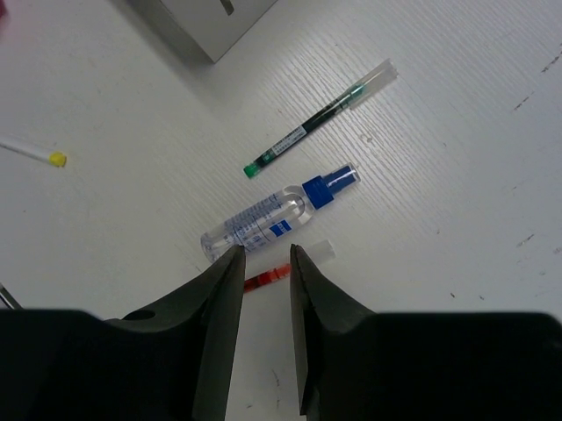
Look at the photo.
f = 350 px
Q: I'd like the distance from the camera to the green pen at (320, 118). In millimeters, please.
A: 270 millimeters
Q: Is the surface at (522, 174) less than 100 millimeters from the camera? True or false?
A: false
Q: Length of the straight line joining the green pen at (320, 118) and the blue-capped bottle at (273, 215)? In millimeters, please.
A: 84 millimeters
Q: Tell me: the blue-capped bottle at (273, 215) or the surface at (20, 304), which is nearer the camera?
A: the blue-capped bottle at (273, 215)
Q: Depth reading at the red pen at (265, 279)? In millimeters, please.
A: 282 millimeters
Q: how far away is the surface at (488, 89) from the red pen at (265, 279)
In millimeters, please.
A: 227 millimeters
